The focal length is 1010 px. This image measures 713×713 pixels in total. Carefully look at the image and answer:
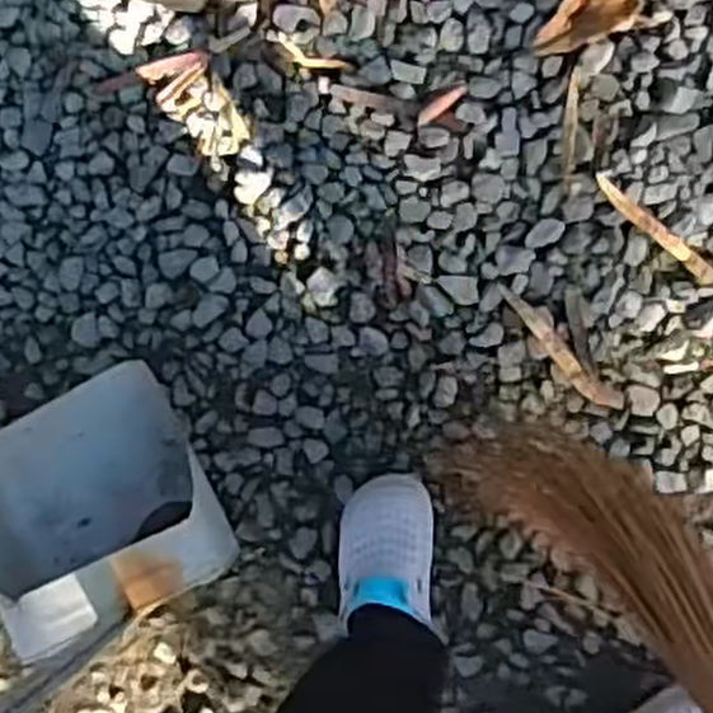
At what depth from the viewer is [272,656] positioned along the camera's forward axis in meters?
1.272

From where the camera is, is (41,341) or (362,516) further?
(41,341)

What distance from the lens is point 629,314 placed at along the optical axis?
1.197 m

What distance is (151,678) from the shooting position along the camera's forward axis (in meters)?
1.296

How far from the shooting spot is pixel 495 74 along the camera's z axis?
1221mm

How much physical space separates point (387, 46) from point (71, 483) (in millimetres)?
684

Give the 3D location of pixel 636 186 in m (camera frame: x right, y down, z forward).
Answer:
(0.323, -0.199, 1.192)

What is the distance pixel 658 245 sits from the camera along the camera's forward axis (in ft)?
3.900

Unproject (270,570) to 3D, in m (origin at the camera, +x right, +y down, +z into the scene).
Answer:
(-0.109, 0.264, 1.266)

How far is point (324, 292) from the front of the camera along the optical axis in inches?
49.30

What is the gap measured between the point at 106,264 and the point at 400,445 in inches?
17.66

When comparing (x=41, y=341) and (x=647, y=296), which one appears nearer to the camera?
(x=647, y=296)

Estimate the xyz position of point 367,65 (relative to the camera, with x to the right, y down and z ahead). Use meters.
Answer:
(0.013, -0.363, 1.247)

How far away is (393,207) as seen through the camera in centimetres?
124.2

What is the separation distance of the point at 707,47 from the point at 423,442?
0.566 metres

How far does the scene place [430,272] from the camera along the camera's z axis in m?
1.236

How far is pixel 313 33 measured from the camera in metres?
1.258

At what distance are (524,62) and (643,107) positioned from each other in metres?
0.149

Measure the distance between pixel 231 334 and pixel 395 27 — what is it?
43.5 centimetres

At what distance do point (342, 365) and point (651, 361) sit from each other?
361 millimetres
